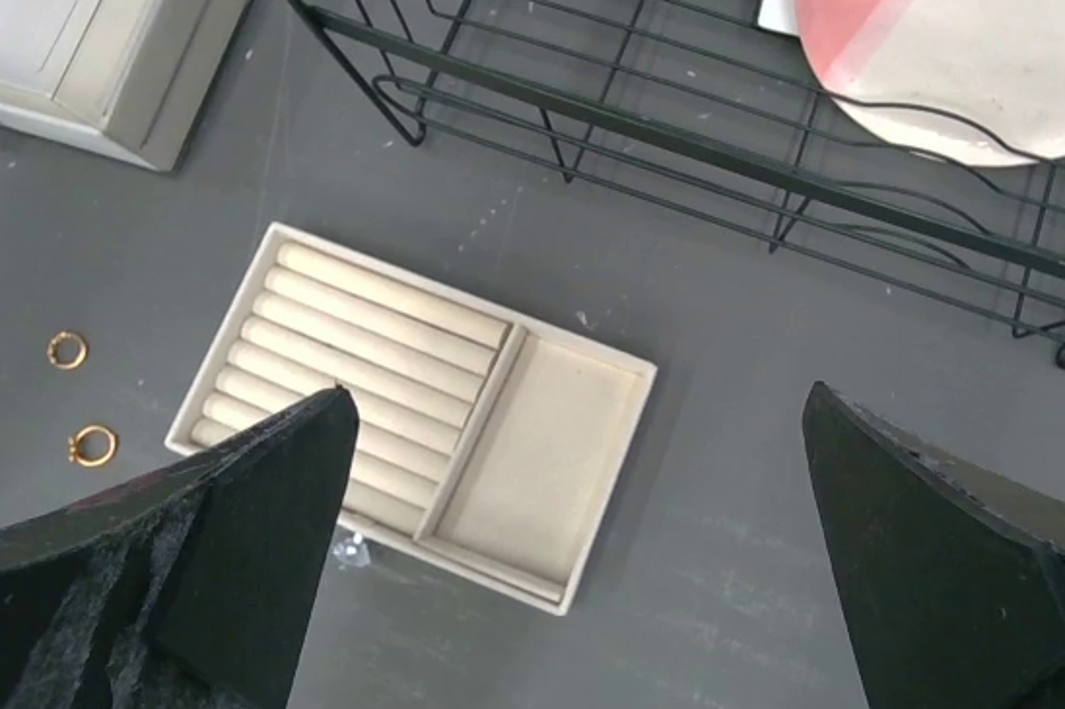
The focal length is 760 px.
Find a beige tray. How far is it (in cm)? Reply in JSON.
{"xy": [502, 418], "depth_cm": 41.5}
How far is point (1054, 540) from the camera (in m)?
0.079
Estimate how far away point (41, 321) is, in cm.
44.5
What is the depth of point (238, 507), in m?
0.100
